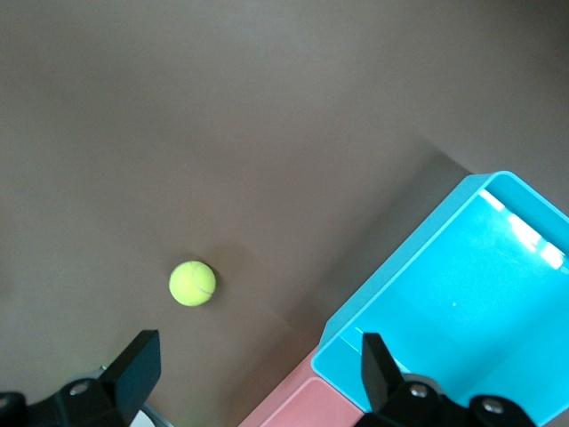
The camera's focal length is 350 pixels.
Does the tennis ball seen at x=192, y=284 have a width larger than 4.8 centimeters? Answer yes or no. Yes
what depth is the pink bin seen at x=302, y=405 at 54.3 centimeters
